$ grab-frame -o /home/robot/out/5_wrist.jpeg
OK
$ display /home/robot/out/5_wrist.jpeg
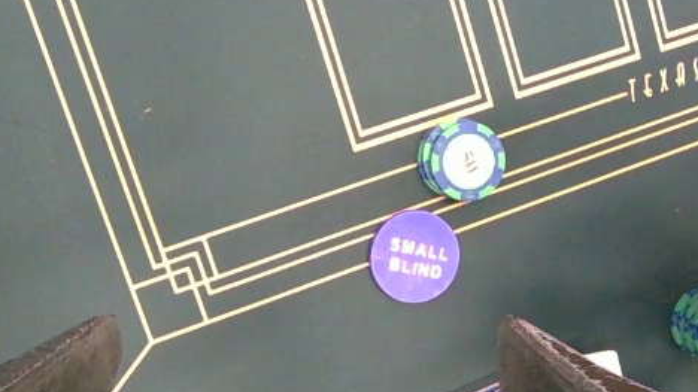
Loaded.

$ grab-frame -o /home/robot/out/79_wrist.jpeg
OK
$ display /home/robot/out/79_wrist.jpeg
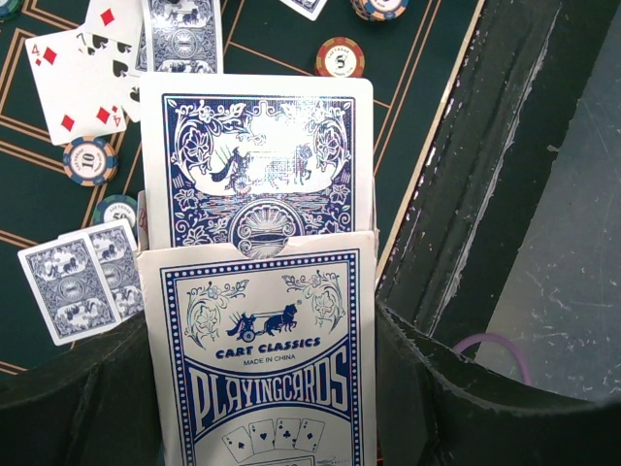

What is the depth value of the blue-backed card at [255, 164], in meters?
0.111 meters
